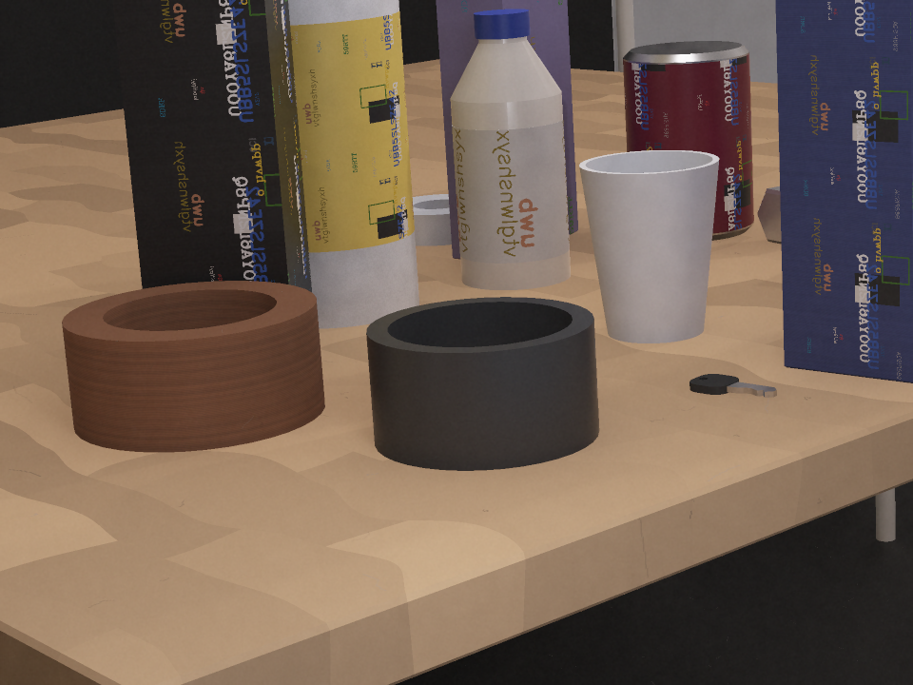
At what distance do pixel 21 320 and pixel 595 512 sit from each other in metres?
0.470

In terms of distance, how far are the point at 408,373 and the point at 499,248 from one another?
308mm

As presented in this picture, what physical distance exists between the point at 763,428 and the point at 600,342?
165mm

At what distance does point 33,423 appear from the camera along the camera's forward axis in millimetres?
913

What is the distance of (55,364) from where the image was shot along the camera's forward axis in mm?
1014

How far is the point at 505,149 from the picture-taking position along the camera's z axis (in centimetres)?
109.1

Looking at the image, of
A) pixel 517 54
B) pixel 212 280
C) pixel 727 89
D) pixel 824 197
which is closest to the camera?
pixel 824 197

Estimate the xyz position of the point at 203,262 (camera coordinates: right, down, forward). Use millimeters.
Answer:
(-118, -37, 956)

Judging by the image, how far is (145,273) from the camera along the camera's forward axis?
3.146 feet

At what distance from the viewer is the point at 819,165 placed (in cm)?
89.0

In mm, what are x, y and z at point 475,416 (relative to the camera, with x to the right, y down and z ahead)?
(7, 29, 801)

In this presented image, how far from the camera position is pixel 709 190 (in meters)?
0.968

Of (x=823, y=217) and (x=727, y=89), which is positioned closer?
(x=823, y=217)

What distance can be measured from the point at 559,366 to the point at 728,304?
0.853ft

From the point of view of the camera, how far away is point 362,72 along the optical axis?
1.027 meters

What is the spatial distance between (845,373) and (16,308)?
481mm

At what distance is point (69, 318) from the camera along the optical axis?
89.7cm

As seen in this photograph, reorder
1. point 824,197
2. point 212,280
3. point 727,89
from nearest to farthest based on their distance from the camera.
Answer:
point 824,197, point 212,280, point 727,89

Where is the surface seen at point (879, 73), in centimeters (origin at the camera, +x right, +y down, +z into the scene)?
(17.8, -11.3, 86.2)

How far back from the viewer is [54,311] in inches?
44.50
